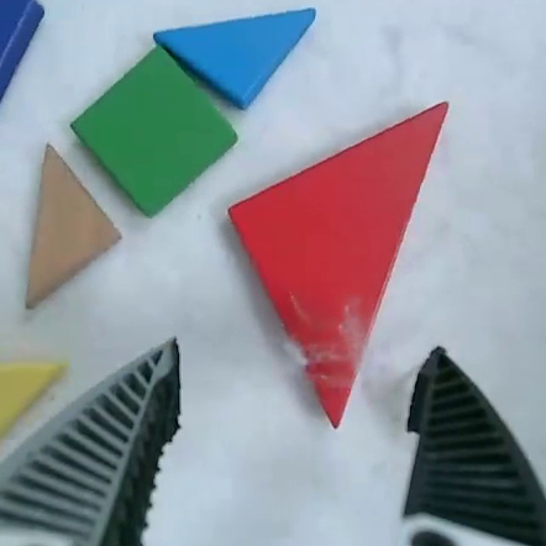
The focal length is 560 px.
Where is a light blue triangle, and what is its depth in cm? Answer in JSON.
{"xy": [240, 50], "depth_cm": 15.5}
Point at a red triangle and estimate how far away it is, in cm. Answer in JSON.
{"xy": [348, 243], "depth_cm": 15.5}
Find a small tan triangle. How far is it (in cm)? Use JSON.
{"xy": [66, 224], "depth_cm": 16.0}
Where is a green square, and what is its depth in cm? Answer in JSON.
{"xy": [153, 130], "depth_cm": 15.4}
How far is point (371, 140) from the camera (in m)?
0.156
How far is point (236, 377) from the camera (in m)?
0.161
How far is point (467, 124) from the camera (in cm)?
15.7
